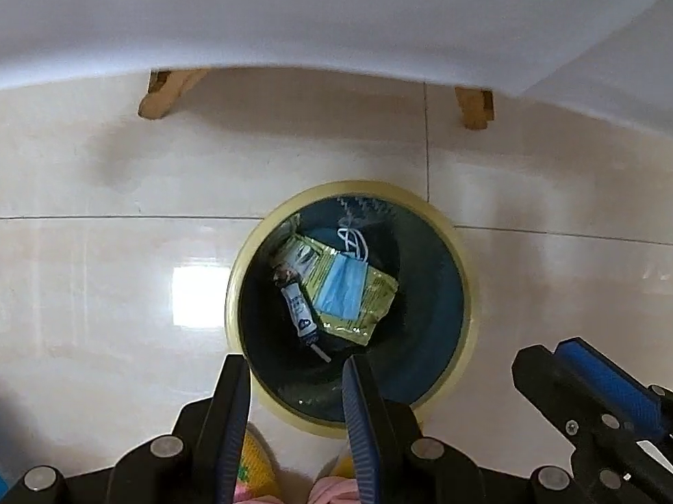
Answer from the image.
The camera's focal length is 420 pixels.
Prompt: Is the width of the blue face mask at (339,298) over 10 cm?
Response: No

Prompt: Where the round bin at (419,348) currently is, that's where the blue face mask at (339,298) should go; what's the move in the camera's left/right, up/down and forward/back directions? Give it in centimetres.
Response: Right by 8.3 cm, then down by 5.1 cm, then back by 10.3 cm

